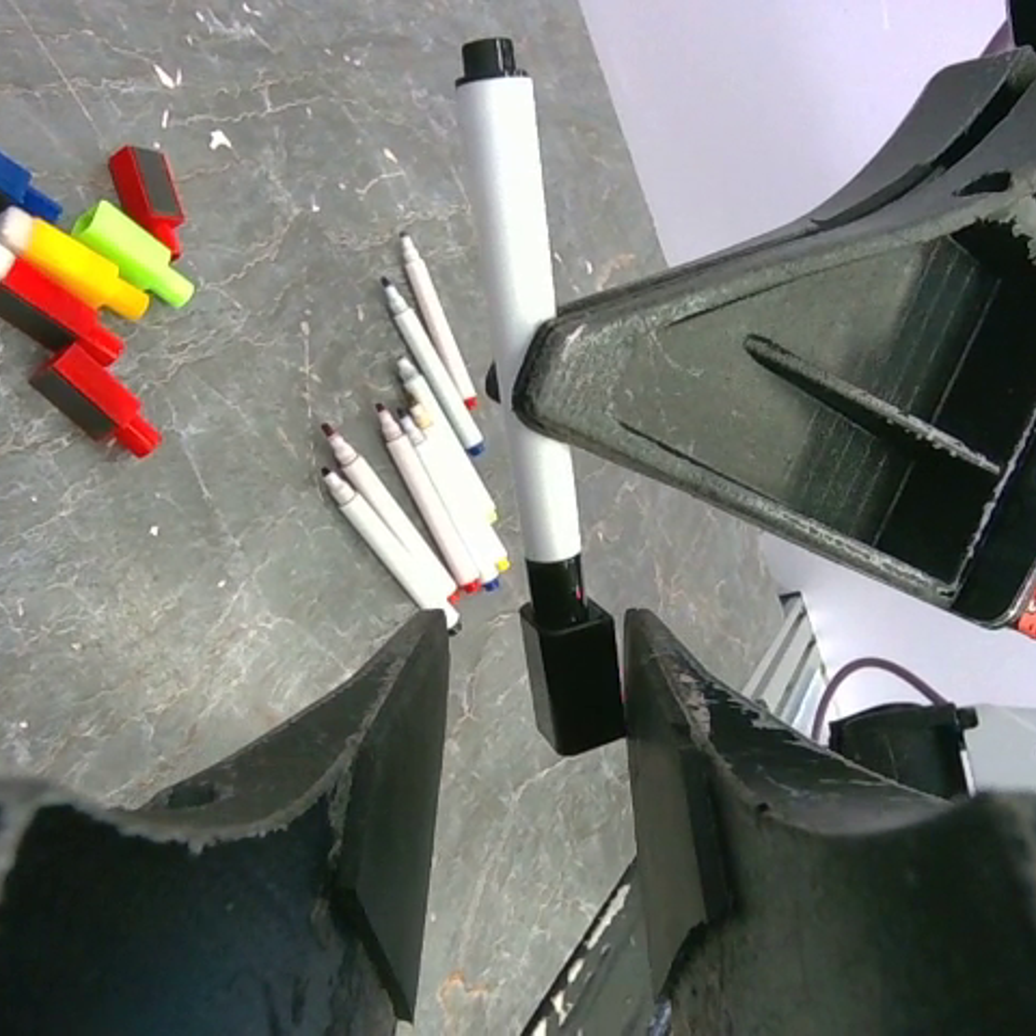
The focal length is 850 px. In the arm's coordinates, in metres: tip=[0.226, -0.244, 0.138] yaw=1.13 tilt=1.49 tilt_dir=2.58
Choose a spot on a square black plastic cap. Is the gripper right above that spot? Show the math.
Square black plastic cap: at (573, 663)
Spot straight below the gripper: (111, 745)
Error right in the image ≈ -0.008 m, after correcting for the viewing angle (in raw pixels, the point is right of the landing spot)
Error up in the image ≈ -0.013 m, after correcting for the viewing angle (in raw pixels, the point is above the landing spot)
Image right, in the arm's axes = (cos(yaw), sin(yaw)) = (cos(1.13), sin(1.13)) = (0.427, 0.904)
Image up, in the arm's axes = (-sin(yaw), cos(yaw)) = (-0.904, 0.427)
Move = error right × image right + error up × image up = -0.008 × (0.427, 0.904) + (-0.013) × (-0.904, 0.427) = (0.008, -0.013) m
New position = tip + move = (0.226, -0.244) + (0.008, -0.013) = (0.234, -0.257) m
Distance to move = √(0.008² + (-0.013)²) = 0.015 m
Lined up (within 0.02 m)? 0.015 < 0.02, so yes
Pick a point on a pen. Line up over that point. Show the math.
Pen: at (426, 292)
Spot straight below the gripper: (111, 745)
Error right in the image ≈ 0.085 m
Error up in the image ≈ 0.224 m
Image right, in the arm's axes = (cos(yaw), sin(yaw)) = (cos(1.13), sin(1.13)) = (0.427, 0.904)
Image up, in the arm's axes = (-sin(yaw), cos(yaw)) = (-0.904, 0.427)
Move = error right × image right + error up × image up = 0.085 × (0.427, 0.904) + 0.224 × (-0.904, 0.427) = (-0.166, 0.172) m
New position = tip + move = (0.226, -0.244) + (-0.166, 0.172) = (0.060, -0.072) m
Distance to move = √((-0.166)² + 0.172²) = 0.239 m
Lined up before moving (within 0.02 m)? 0.239 ≥ 0.02, so no
